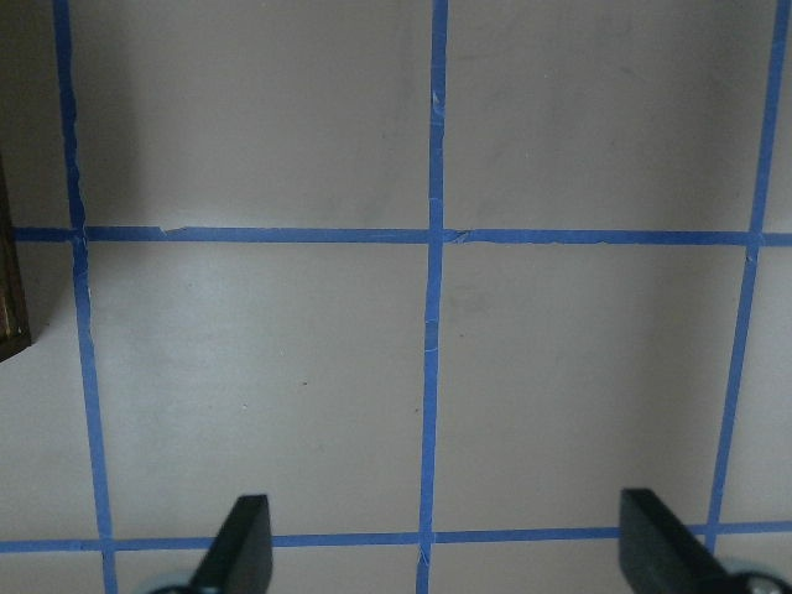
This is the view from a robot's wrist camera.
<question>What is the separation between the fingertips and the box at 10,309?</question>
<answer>about 0.37 metres</answer>
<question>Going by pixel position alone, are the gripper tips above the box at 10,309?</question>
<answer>no</answer>
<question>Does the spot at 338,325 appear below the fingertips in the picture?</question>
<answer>no</answer>
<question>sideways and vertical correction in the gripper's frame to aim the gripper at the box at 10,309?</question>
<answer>0.28 metres to the left and 0.02 metres up</answer>
